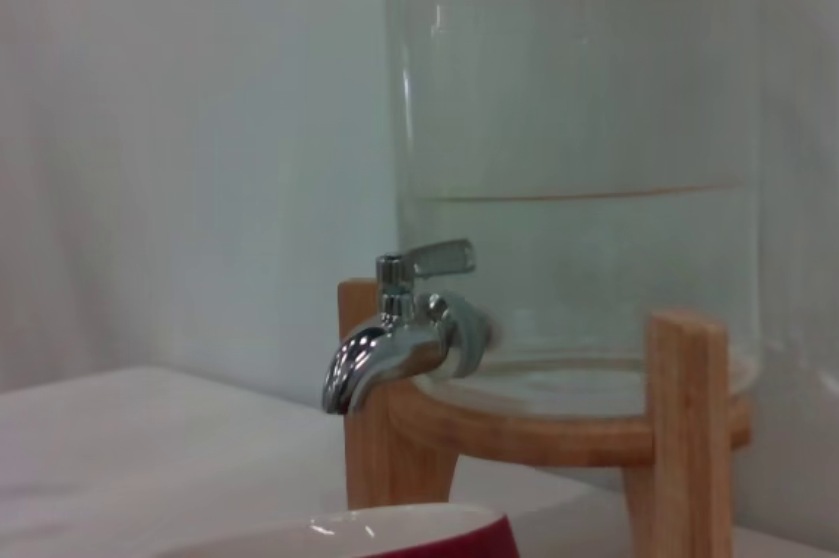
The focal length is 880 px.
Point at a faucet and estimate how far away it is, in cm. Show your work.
Location: (395, 349)
Opposite edges: (379, 258), (410, 375)
Size in the image = √((410 − 379)² + (375 − 258)²) = 121 px
Real size ≈ 4.4 cm
Depth = focal length × real size / size in the image = 880 × 4.4 / 121 = 32.0 cm
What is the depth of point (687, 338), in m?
0.283
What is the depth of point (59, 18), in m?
0.938
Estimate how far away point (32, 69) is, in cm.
99.5
